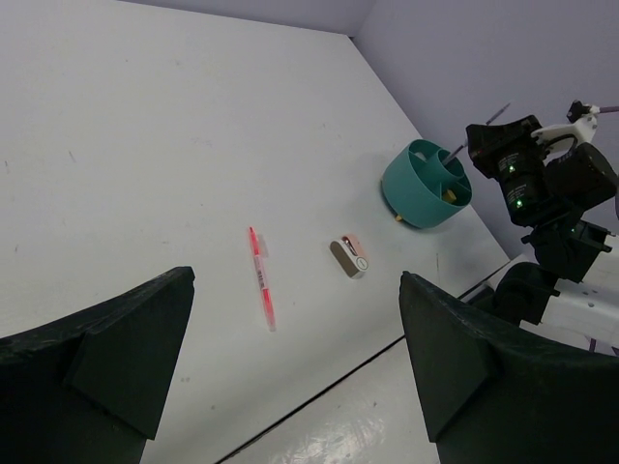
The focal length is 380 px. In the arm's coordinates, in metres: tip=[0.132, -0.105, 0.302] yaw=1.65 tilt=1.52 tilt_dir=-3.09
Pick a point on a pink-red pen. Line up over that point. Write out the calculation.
Pink-red pen: pixel (258, 263)
Spot straight below the gripper: (154, 411)
Gap right in the image ≈ 0.086 m
Gap up in the image ≈ 0.187 m
Image right, in the arm's axes = (cos(yaw), sin(yaw)) = (cos(1.65), sin(1.65)) = (-0.079, 0.997)
Image up, in the arm's axes = (-sin(yaw), cos(yaw)) = (-0.997, -0.079)
Move = gap right × image right + gap up × image up = 0.086 × (-0.079, 0.997) + 0.187 × (-0.997, -0.079) = (-0.193, 0.071) m
Goal = tip + move = (0.132, -0.105) + (-0.193, 0.071) = (-0.061, -0.034) m
Distance to move = √((-0.193)² + 0.071²) = 0.206 m
Lined up before the move (within 0.02 m)? 0.206 ≥ 0.02, so no
